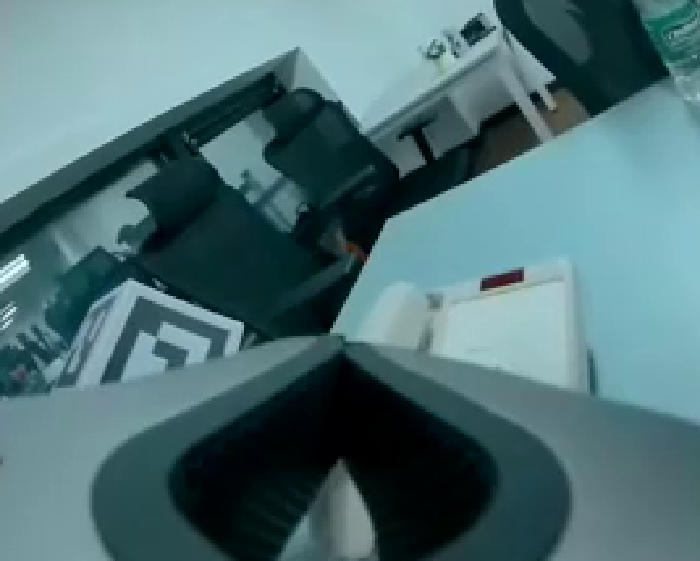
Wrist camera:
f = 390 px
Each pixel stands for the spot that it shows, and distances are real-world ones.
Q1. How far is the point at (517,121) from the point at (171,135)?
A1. 202 cm

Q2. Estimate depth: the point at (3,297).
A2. 138 cm

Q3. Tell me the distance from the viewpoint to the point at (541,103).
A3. 215 cm

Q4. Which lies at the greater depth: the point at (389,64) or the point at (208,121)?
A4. the point at (389,64)

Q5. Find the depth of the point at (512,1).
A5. 46 cm

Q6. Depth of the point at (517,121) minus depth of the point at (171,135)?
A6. 61 cm

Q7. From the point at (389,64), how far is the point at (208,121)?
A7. 140 cm

